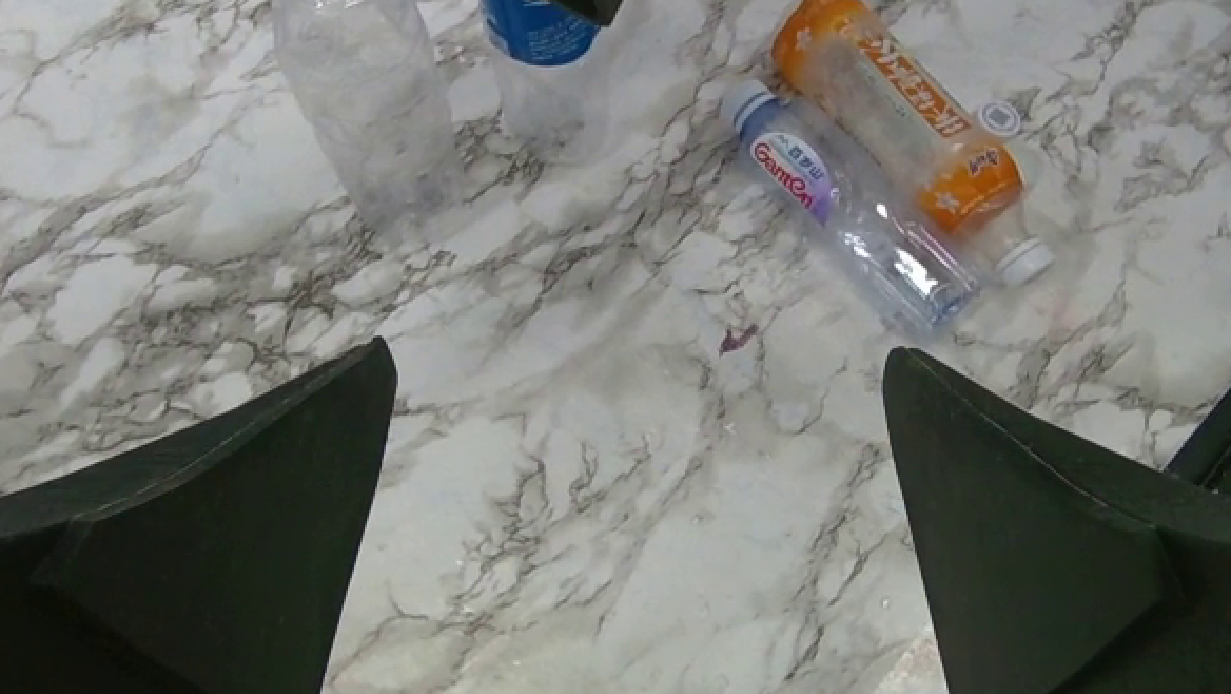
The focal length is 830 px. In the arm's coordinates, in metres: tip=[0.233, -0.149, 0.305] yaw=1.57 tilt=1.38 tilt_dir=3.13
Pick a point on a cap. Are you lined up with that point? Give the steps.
Cap: pixel (1031, 260)
Going straight down, the gripper lands at: (619, 587)
Offset right in the image ≈ 0.218 m
Offset up in the image ≈ 0.160 m
Image right, in the arm's axes = (cos(yaw), sin(yaw)) = (cos(1.57), sin(1.57)) = (0.001, 1.000)
Image up, in the arm's axes = (-sin(yaw), cos(yaw)) = (-1.000, 0.001)
Move = offset right · image right + offset up · image up = 0.218 · (0.001, 1.000) + 0.160 · (-1.000, 0.001) = (-0.160, 0.218) m
Target = tip + move = (0.233, -0.149) + (-0.160, 0.218) = (0.073, 0.069) m
Length of the move = √((-0.160)² + 0.218²) = 0.270 m
Lined up (within 0.02 m)? 0.270 ≥ 0.02, so no
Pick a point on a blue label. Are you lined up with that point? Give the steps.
Blue label: pixel (534, 30)
Going straight down, the gripper lands at: (619, 587)
Offset right in the image ≈ -0.050 m
Offset up in the image ≈ 0.235 m
Image right, in the arm's axes = (cos(yaw), sin(yaw)) = (cos(1.57), sin(1.57)) = (0.001, 1.000)
Image up, in the arm's axes = (-sin(yaw), cos(yaw)) = (-1.000, 0.001)
Move = offset right · image right + offset up · image up = -0.050 · (0.001, 1.000) + 0.235 · (-1.000, 0.001) = (-0.235, -0.050) m
Target = tip + move = (0.233, -0.149) + (-0.235, -0.050) = (-0.002, -0.199) m
Length of the move = √((-0.235)² + (-0.050)²) = 0.240 m
Lined up (within 0.02 m)? 0.240 ≥ 0.02, so no
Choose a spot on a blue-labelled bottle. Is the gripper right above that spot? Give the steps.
Blue-labelled bottle: pixel (806, 157)
Going straight down, the gripper lands at: (619, 587)
Offset right in the image ≈ 0.097 m
Offset up in the image ≈ 0.218 m
Image right, in the arm's axes = (cos(yaw), sin(yaw)) = (cos(1.57), sin(1.57)) = (0.001, 1.000)
Image up, in the arm's axes = (-sin(yaw), cos(yaw)) = (-1.000, 0.001)
Move = offset right · image right + offset up · image up = 0.097 · (0.001, 1.000) + 0.218 · (-1.000, 0.001) = (-0.218, 0.097) m
Target = tip + move = (0.233, -0.149) + (-0.218, 0.097) = (0.015, -0.052) m
Length of the move = √((-0.218)² + 0.097²) = 0.239 m
Lined up (within 0.02 m)? 0.239 ≥ 0.02, so no
